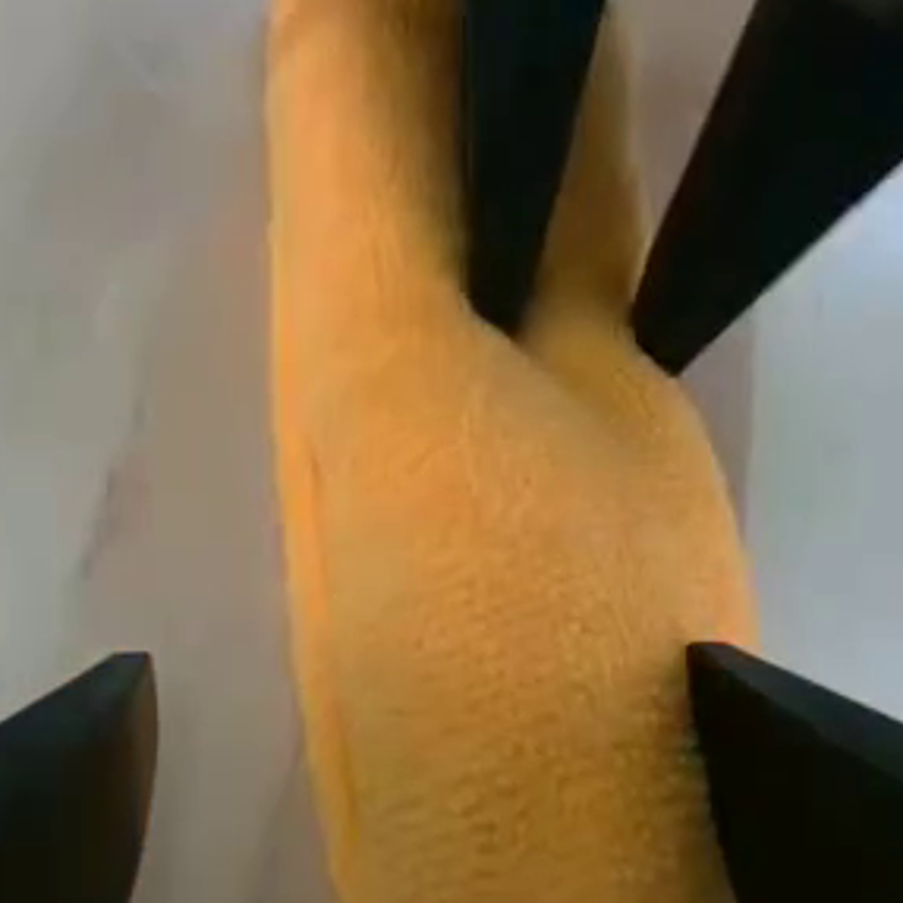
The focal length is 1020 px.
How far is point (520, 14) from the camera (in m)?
0.111
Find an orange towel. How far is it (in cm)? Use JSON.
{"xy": [514, 555], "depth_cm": 11.3}
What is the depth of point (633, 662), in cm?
11.0
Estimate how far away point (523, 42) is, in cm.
11.3
